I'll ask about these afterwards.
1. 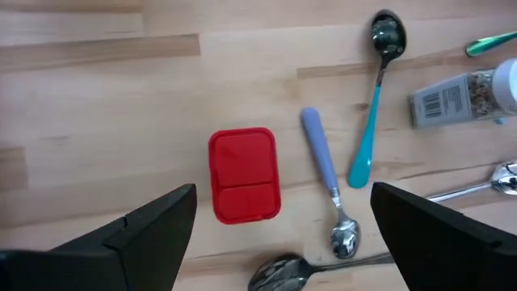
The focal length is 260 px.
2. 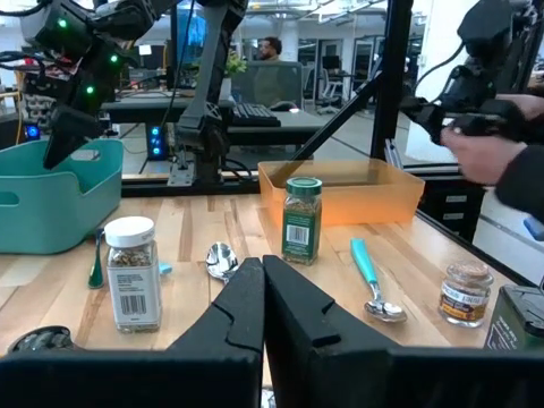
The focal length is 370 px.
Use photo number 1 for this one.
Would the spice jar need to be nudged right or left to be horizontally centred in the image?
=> left
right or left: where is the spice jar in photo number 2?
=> left
